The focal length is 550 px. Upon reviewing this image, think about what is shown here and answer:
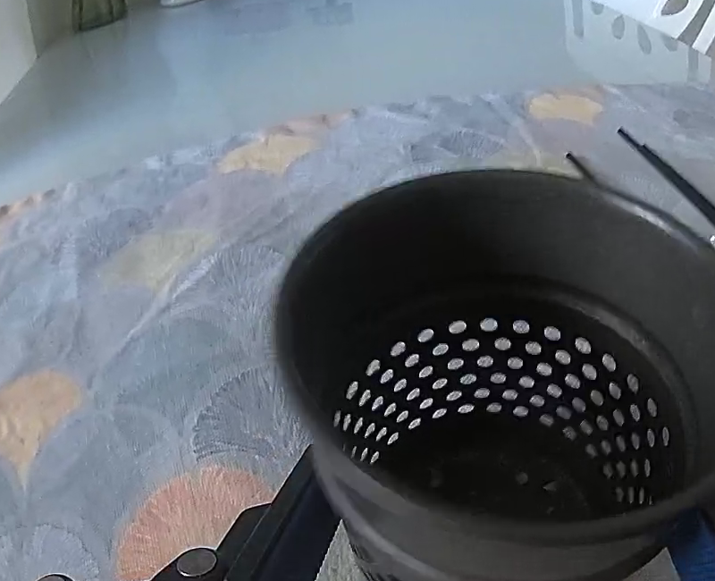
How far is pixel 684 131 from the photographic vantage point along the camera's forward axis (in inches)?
12.47

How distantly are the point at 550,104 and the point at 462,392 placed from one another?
28.1 centimetres

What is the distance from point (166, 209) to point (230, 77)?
21.3 centimetres

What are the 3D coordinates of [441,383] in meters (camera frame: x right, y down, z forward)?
(0.019, 0.022, 0.126)

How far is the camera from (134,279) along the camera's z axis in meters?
0.23

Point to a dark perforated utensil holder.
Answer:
(527, 377)

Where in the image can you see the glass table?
(322, 20)

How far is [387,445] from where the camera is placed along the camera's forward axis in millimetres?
130

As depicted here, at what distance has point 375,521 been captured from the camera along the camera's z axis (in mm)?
73

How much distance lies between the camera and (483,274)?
10.8 centimetres

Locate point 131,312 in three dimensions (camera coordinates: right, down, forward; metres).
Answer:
(-0.095, 0.008, 0.216)

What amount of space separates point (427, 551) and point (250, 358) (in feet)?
0.44

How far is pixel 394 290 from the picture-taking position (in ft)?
0.35

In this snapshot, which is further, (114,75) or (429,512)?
(114,75)

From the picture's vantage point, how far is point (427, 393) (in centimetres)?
12.7

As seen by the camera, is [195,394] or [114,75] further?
[114,75]

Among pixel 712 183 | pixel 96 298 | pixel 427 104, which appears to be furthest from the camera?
pixel 427 104

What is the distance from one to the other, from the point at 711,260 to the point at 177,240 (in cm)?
22.4

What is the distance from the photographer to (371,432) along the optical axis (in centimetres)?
12.5
